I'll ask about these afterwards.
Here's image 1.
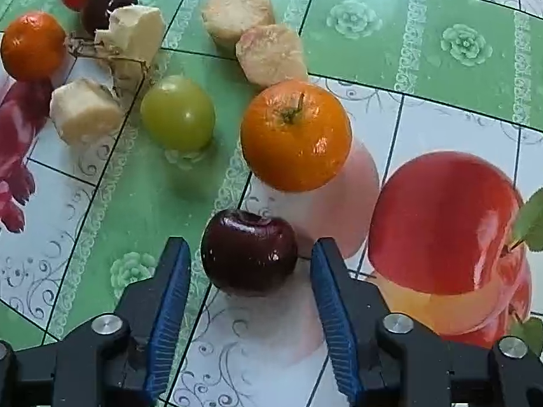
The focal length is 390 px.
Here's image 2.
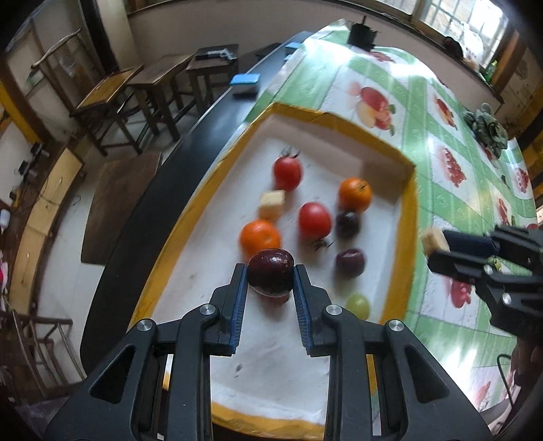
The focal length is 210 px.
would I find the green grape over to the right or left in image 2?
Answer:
Right.
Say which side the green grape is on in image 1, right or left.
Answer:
Left.
